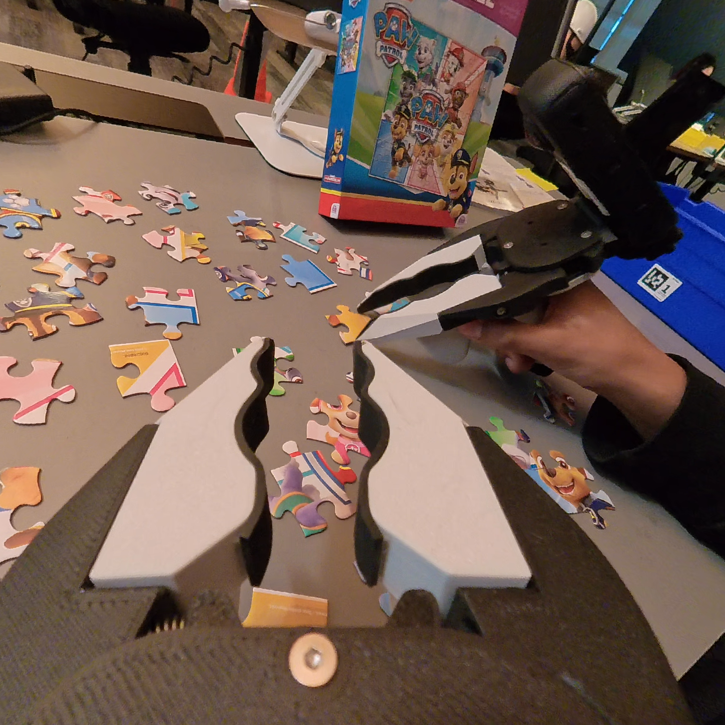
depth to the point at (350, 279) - 14 inches.
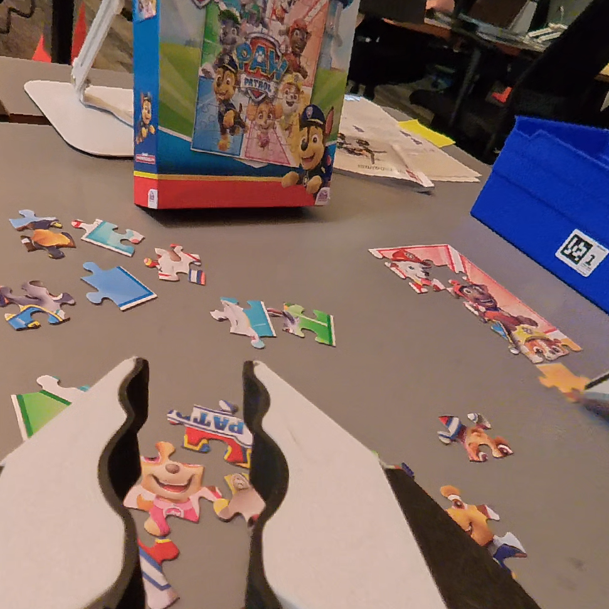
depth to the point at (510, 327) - 19 inches.
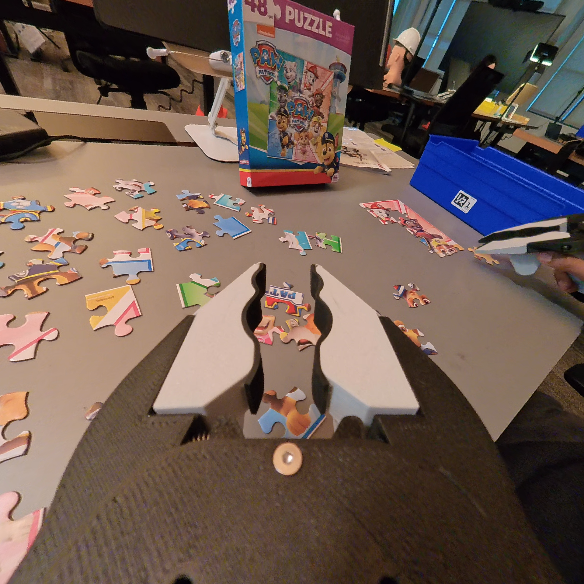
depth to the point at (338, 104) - 16 inches.
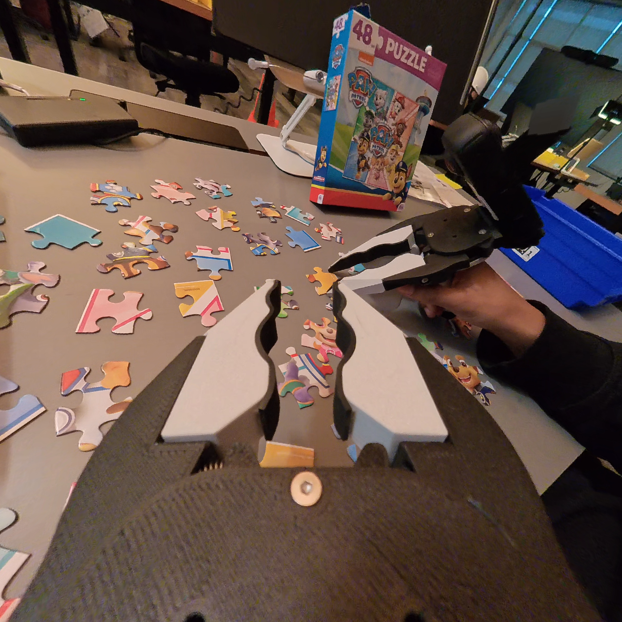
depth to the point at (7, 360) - 6 inches.
